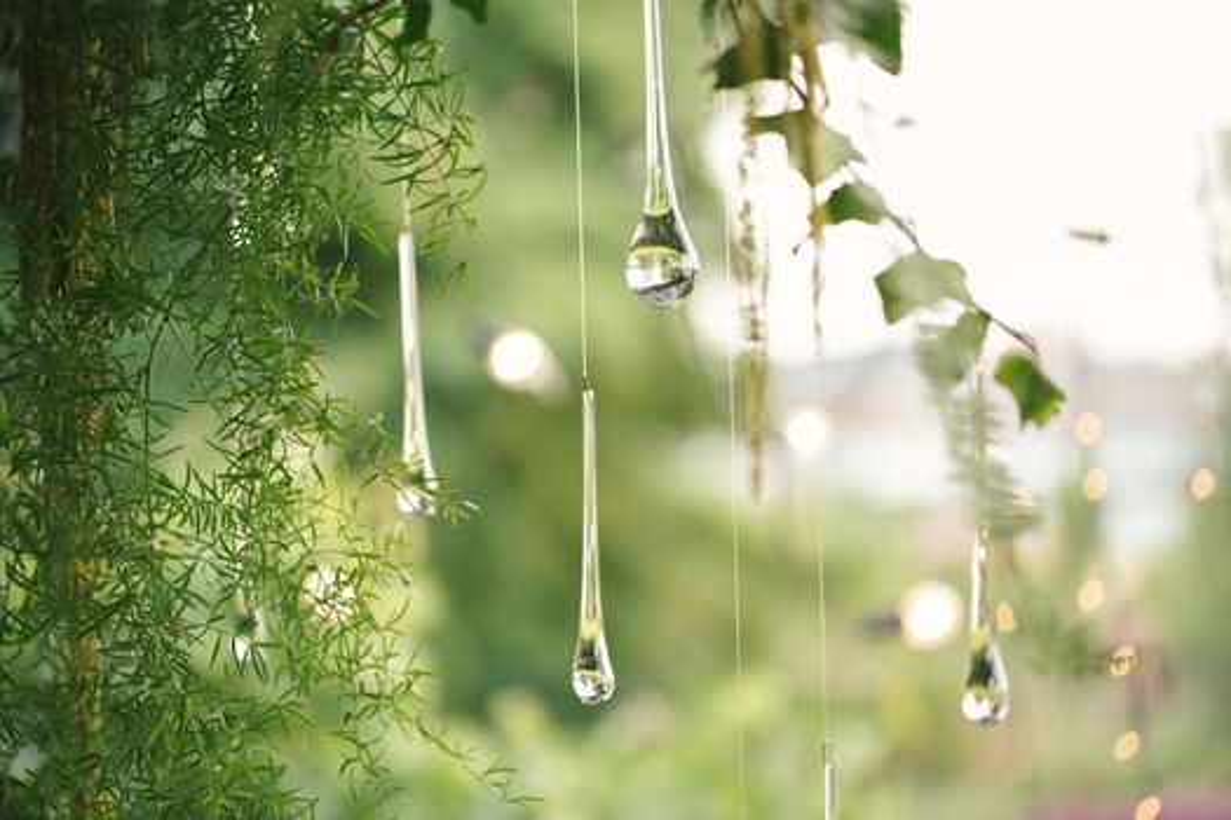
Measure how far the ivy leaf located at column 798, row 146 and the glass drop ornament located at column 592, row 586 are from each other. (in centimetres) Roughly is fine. about 22 centimetres
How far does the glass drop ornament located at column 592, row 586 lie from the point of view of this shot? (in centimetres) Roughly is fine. about 122 centimetres
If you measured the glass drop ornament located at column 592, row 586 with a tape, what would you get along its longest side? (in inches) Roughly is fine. about 6 inches
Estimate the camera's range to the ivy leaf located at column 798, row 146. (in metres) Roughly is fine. about 1.21 metres
